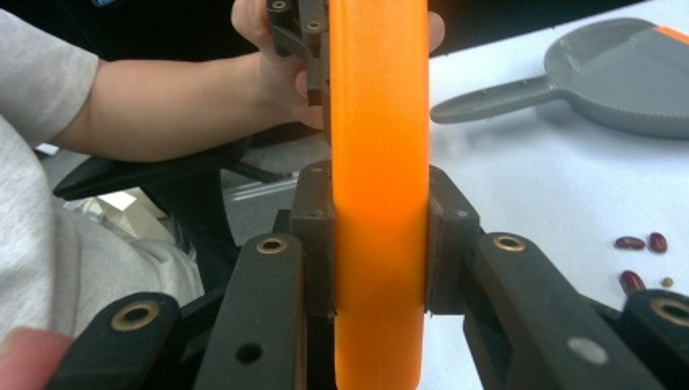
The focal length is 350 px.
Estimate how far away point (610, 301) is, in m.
0.193
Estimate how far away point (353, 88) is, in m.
0.076
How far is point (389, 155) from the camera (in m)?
0.079
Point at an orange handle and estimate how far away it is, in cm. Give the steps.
Pixel: (377, 163)
Opposite edges: (332, 194), (428, 194)
Apparent size = 428 - 332 = 96 px
Real size: about 2.2 cm
Depth = focal length * real size / apparent size = 350 * 2.2 / 96 = 8.0 cm
